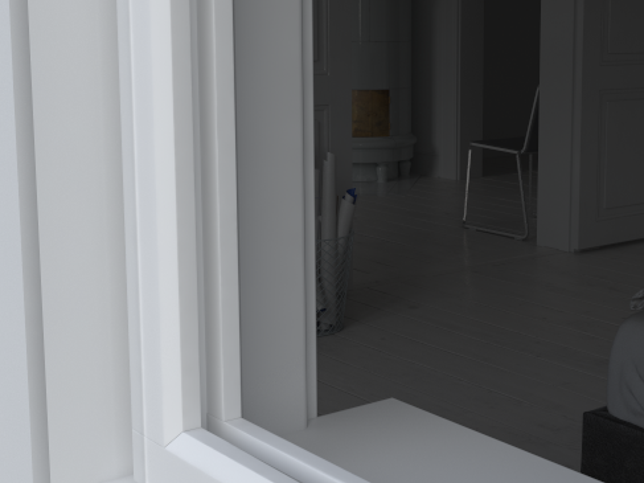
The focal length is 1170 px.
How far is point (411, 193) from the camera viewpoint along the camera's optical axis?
24.3ft

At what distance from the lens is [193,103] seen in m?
0.67

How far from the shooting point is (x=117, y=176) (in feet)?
2.35

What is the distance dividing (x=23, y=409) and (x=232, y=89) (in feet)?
2.33

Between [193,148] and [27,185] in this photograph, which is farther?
[27,185]

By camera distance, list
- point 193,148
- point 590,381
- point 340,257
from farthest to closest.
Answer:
point 340,257
point 590,381
point 193,148

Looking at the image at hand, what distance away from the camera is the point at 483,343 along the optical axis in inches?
158

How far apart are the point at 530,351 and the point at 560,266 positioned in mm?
1385

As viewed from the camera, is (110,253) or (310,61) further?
(310,61)

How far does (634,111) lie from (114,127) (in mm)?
5125

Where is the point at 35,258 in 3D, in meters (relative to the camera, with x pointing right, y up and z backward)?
(-0.17, -0.01, -0.73)

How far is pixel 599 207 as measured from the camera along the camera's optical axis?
5.50 metres

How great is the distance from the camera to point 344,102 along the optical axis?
4.57 metres

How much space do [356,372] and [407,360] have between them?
0.21 metres

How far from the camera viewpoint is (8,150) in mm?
1220

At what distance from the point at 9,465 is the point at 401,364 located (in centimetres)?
254

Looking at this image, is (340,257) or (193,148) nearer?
(193,148)

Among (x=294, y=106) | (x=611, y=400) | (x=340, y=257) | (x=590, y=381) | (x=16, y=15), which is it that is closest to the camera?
(x=16, y=15)

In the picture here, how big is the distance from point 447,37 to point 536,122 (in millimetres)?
2279

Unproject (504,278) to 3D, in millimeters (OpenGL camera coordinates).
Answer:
(783, -159, -4991)

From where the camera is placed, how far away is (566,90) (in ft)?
17.7

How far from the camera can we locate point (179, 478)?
0.67 metres

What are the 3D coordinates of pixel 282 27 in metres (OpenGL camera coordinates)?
(-0.03, 0.14, -0.76)
